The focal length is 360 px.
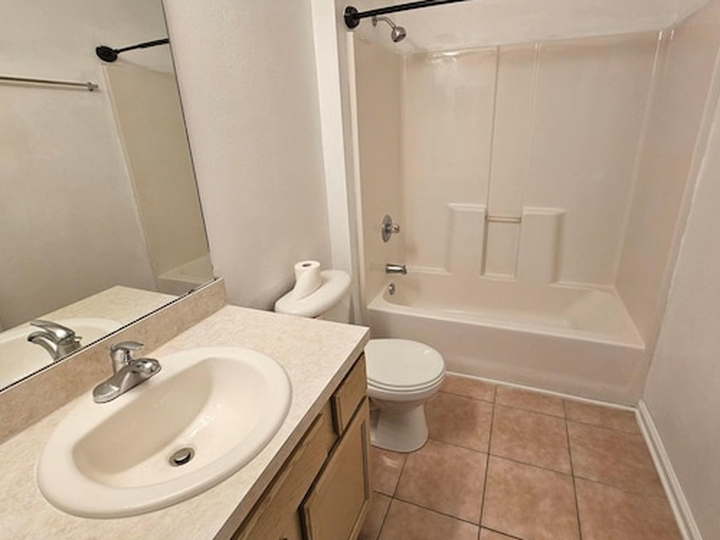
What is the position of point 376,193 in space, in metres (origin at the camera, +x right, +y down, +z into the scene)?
(0.10, -0.44, 2.02)

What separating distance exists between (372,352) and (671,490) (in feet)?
4.10

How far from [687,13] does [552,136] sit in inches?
29.6

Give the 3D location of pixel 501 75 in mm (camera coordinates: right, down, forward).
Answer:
(847, -1159, 2024)

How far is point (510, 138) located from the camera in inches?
84.2

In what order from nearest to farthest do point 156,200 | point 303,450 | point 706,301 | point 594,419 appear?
1. point 303,450
2. point 156,200
3. point 706,301
4. point 594,419

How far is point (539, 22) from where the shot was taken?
1901mm

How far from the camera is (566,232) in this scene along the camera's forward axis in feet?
7.25

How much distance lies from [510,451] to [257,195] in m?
1.52

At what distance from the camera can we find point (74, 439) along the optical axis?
0.69 metres

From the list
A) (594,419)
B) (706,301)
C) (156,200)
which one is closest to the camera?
(156,200)

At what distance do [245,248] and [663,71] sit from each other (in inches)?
88.4

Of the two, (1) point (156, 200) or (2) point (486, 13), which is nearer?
(1) point (156, 200)

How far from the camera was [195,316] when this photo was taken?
1100 millimetres

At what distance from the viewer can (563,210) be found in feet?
7.11

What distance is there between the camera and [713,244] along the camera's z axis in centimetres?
117

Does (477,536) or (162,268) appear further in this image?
(477,536)

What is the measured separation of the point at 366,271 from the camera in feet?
6.47

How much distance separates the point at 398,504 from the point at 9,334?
1.32 meters

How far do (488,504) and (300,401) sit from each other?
1070 millimetres

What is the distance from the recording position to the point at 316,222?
168 cm

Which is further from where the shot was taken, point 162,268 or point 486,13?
point 486,13

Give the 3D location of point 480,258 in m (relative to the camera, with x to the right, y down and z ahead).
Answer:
(0.83, -0.09, 2.42)
